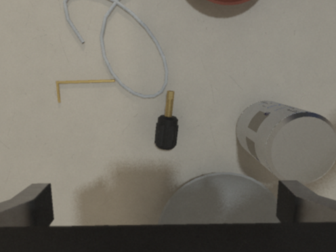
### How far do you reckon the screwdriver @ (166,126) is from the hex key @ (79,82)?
12.2 cm.

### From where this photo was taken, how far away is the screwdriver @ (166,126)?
36.2 cm.

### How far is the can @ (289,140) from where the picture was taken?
28.5 cm.

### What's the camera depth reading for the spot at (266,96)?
38.8 cm.

